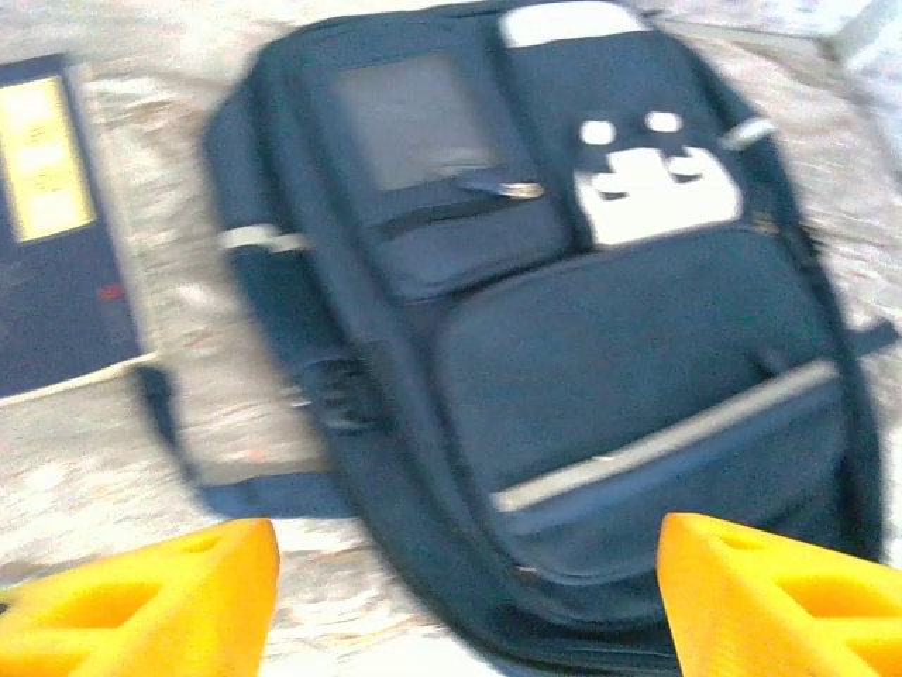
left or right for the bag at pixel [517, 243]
right

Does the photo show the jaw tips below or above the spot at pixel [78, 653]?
above

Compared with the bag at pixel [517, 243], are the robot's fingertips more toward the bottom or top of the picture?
bottom

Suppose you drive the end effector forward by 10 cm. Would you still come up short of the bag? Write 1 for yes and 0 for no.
1

